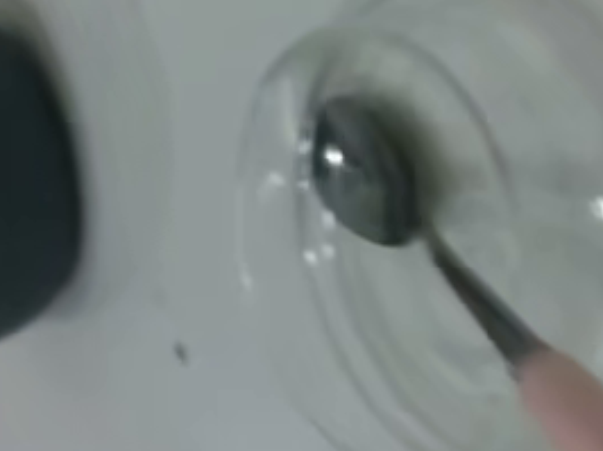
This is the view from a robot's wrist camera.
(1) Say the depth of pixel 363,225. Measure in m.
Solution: Approximately 0.244 meters.
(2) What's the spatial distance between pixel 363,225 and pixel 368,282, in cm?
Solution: Somewhere around 2.0 centimeters.
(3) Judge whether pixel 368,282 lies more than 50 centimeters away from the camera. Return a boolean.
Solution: False
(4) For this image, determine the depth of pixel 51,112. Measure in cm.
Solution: Looks like 35.5 centimeters.
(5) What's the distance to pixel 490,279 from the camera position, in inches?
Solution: Somewhere near 9.1 inches.
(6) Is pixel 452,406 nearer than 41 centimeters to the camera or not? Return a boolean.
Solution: True
